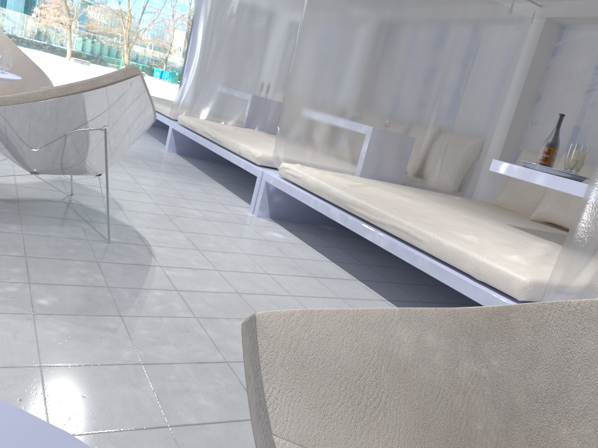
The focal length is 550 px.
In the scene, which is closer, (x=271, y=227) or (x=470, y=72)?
(x=271, y=227)

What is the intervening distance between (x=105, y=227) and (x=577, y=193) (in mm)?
2212

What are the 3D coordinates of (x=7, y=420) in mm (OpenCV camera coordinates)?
(-183, 123, 341)

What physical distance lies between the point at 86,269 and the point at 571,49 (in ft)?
13.0

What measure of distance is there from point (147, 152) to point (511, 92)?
3.22 m

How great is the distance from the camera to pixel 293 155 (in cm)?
360

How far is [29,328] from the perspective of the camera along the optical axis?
150 centimetres

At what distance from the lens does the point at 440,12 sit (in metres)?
3.85

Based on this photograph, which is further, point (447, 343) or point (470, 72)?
point (470, 72)

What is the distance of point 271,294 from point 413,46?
2.38 meters

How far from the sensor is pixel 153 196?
3405 mm

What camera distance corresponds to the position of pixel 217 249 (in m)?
2.66

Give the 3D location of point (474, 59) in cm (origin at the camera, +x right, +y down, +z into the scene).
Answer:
(132, -125, 412)

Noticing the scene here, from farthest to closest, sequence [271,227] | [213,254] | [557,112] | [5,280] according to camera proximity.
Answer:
[557,112] > [271,227] > [213,254] > [5,280]

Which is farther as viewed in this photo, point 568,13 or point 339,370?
point 568,13

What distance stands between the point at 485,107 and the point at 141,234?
9.85 feet

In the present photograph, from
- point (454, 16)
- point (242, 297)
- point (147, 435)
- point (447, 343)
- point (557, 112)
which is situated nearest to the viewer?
point (447, 343)

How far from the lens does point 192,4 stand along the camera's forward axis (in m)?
9.56

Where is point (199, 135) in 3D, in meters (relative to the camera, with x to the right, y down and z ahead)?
(-0.86, -0.77, 4.74)

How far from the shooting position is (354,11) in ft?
11.7

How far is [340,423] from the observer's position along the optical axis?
76 cm

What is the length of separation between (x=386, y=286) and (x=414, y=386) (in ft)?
6.40

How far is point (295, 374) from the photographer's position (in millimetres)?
763
